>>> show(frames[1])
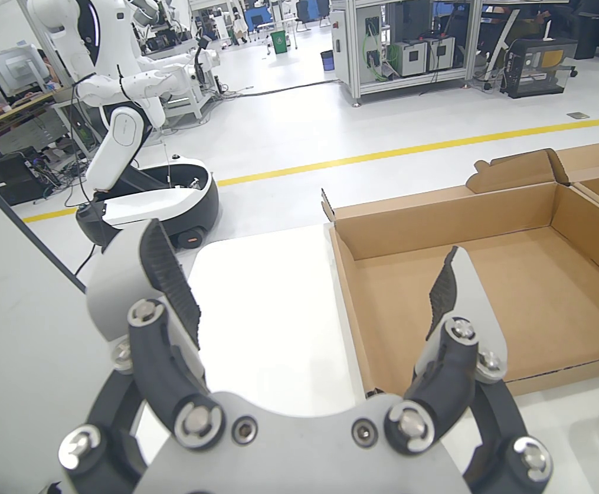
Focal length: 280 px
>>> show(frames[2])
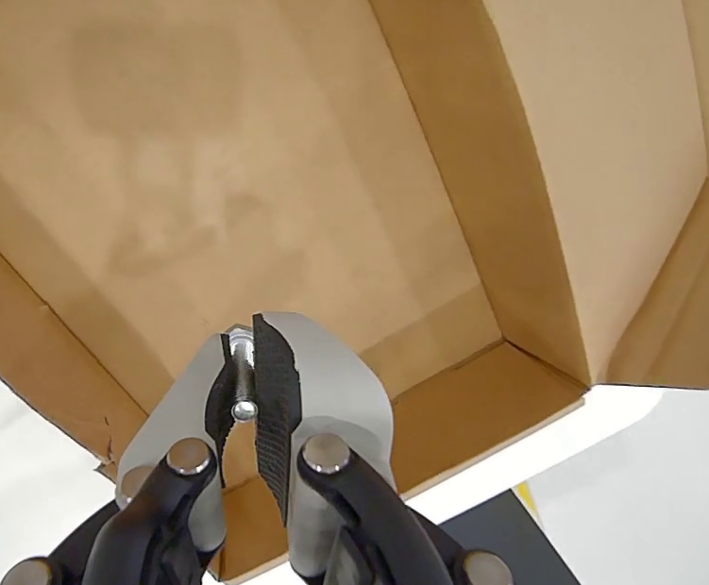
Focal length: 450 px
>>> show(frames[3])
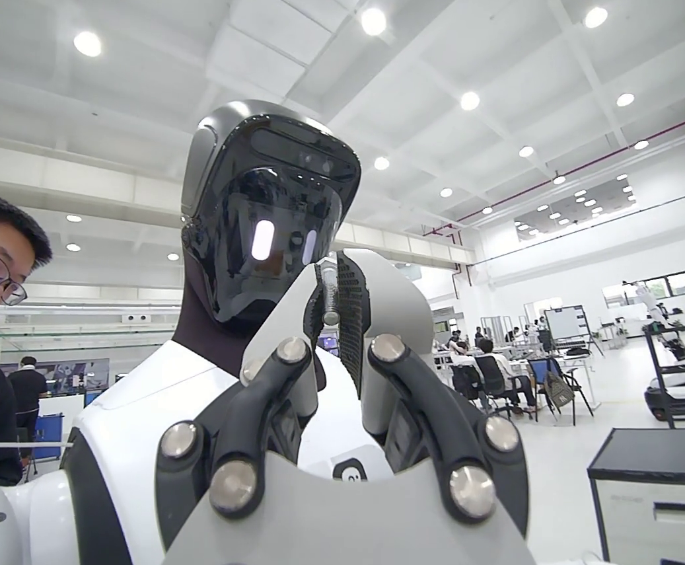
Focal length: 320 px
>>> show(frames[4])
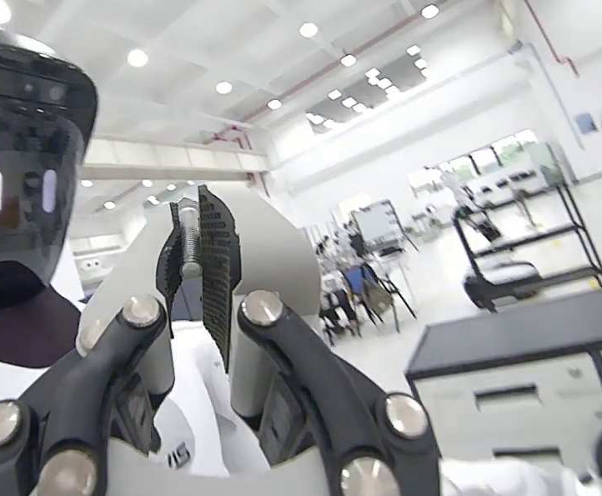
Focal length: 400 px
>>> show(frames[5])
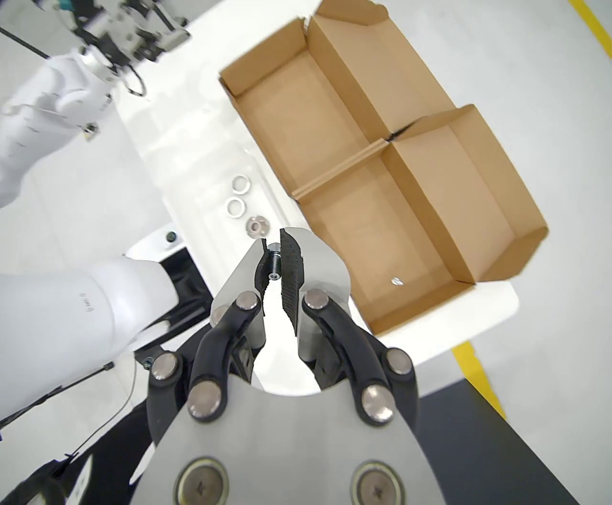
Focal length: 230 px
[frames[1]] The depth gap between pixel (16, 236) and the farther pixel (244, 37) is 5.1 m.
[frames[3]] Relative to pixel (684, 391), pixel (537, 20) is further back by 0.9 m.
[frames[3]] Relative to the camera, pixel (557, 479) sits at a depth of 2.3 m.
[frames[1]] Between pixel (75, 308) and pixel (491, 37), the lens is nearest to pixel (75, 308).
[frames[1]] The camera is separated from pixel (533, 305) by 0.3 m.
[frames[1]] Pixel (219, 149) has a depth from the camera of 2.5 m.
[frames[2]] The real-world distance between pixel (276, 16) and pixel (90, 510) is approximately 0.3 m.
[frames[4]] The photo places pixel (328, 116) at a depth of 7.6 m.
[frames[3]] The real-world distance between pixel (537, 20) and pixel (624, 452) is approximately 4.3 m.
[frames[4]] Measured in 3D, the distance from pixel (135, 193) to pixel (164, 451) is 6.7 m.
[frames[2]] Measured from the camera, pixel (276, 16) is 0.2 m away.
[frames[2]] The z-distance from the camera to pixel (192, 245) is 0.2 m.
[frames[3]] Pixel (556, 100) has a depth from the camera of 4.2 m.
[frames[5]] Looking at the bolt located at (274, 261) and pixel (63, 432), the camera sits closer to the bolt located at (274, 261).
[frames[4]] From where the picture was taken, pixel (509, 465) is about 0.5 m away.
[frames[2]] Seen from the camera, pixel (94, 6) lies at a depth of 0.2 m.
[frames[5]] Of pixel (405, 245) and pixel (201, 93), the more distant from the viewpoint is pixel (201, 93).
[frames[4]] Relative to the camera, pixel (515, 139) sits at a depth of 6.5 m.
